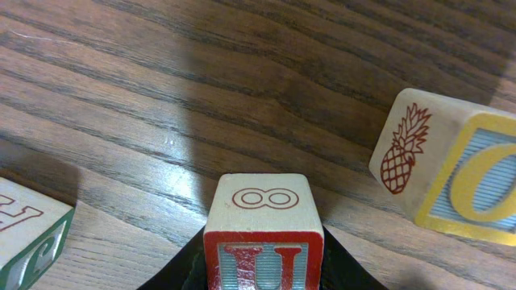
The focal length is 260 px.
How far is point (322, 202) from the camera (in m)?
0.10
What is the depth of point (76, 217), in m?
0.10
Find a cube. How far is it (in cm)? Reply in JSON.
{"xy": [264, 234], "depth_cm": 6.6}
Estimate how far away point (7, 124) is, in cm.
8.8
